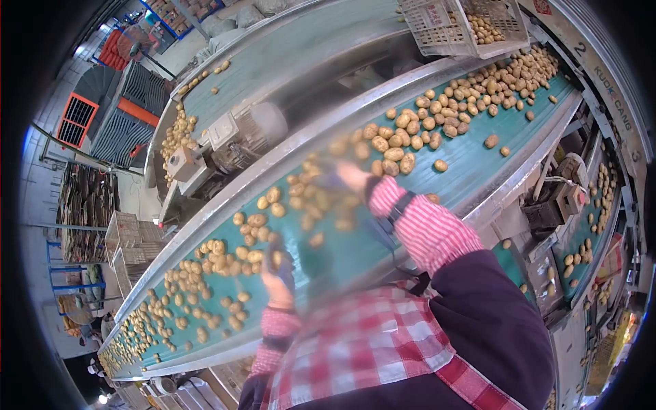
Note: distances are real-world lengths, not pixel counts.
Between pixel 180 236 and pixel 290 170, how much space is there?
470 mm

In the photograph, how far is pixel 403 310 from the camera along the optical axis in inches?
9.71

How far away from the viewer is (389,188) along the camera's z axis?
1.225 feet

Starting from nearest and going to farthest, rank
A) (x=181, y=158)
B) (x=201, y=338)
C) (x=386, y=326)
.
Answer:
(x=386, y=326)
(x=181, y=158)
(x=201, y=338)

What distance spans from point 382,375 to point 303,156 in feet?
1.81

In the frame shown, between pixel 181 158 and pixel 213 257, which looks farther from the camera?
pixel 213 257

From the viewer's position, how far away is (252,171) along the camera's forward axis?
57.8cm

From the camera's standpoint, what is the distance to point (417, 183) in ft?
1.89

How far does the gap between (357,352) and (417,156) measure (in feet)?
1.77

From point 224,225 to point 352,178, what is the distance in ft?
1.49

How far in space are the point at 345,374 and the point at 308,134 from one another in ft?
1.83

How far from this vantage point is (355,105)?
543mm

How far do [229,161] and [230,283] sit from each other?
1.263 feet

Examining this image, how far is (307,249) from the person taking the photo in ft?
1.91

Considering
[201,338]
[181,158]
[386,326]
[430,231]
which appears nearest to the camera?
[386,326]

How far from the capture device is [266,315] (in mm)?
378

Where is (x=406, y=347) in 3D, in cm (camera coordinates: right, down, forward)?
(7.1, 14.4, 18.0)

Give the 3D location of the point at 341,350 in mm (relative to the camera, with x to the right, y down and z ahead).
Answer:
(2, 166, 211)

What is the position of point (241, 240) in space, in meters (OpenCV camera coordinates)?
(-0.301, 0.089, 0.591)

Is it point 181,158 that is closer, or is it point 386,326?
point 386,326

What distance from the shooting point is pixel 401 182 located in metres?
0.59

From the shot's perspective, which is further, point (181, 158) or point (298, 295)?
point (298, 295)

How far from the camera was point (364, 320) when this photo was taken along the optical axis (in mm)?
250
